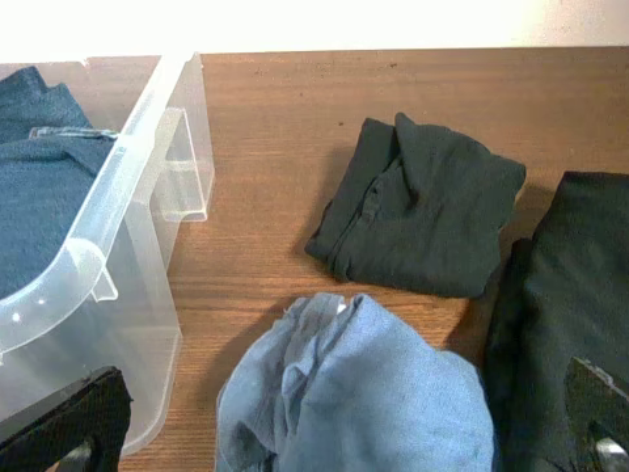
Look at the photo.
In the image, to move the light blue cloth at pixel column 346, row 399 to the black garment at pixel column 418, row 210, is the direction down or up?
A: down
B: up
B
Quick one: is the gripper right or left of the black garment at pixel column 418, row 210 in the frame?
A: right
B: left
B
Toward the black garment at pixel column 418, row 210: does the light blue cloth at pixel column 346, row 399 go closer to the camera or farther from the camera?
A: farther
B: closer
A
